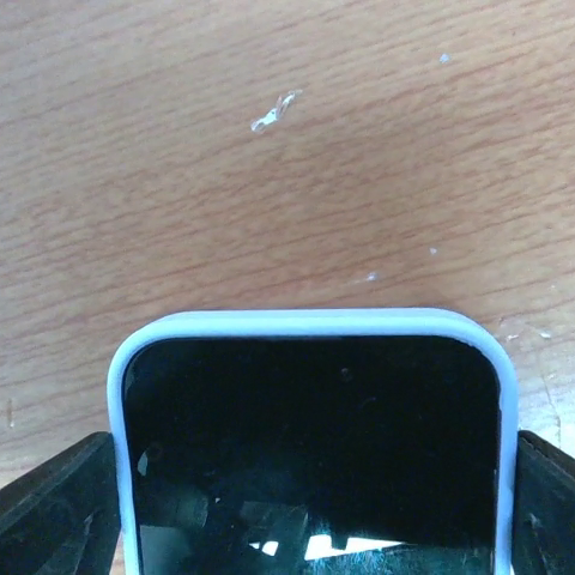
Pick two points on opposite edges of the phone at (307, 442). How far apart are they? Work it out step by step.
True size ≈ 7.5 cm
Opposite edges: (115, 442), (515, 442)
Size in the image = 515 − 115 = 400 px
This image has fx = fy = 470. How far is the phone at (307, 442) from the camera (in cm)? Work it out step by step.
Depth = focal length × true size / size in the image = 470 × 7.5 / 400 = 8.8 cm
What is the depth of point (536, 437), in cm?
8.6
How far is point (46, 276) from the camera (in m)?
0.096
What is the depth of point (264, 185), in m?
0.090
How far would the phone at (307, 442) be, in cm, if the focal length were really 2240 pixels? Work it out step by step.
Depth = focal length × true size / size in the image = 2240 × 7.5 / 400 = 42.0 cm
